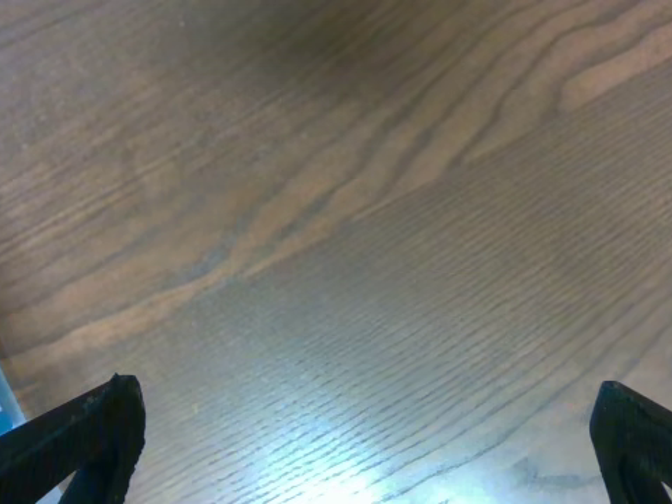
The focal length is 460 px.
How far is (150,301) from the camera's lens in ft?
0.94

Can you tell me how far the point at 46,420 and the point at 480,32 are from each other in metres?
0.29

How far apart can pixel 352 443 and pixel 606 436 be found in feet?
0.72

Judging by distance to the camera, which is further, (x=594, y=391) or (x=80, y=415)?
(x=594, y=391)

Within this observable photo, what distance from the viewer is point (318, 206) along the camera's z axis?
11.04 inches

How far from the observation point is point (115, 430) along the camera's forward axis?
0.09 meters

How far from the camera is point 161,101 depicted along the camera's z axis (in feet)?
0.93

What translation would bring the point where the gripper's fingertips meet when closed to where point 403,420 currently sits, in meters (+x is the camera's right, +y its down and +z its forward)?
(0.036, 0.071, 0.186)

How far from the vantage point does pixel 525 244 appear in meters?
0.28

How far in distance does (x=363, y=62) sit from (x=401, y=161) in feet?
0.21

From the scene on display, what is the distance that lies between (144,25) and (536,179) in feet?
0.85

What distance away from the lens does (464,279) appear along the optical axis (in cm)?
27.7

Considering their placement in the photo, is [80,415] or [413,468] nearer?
[80,415]

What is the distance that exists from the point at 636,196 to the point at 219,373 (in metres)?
0.28

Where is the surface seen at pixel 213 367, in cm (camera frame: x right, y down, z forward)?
(-7.5, 7.1, 28.6)

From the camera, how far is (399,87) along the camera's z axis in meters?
0.28

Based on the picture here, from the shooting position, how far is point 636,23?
0.27 metres

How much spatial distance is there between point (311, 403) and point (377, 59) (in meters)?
0.22

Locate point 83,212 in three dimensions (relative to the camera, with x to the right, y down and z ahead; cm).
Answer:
(-15.4, -2.5, 28.8)

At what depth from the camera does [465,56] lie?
0.27 meters

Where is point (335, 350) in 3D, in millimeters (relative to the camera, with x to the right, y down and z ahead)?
(0, 61, 282)

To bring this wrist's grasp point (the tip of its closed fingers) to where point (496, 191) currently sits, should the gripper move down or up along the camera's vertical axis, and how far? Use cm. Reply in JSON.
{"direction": "up", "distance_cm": 7.2}

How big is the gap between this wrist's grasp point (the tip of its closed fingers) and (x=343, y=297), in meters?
0.19

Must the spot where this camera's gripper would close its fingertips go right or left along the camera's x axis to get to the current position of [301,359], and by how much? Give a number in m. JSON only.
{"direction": "left", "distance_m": 0.027}
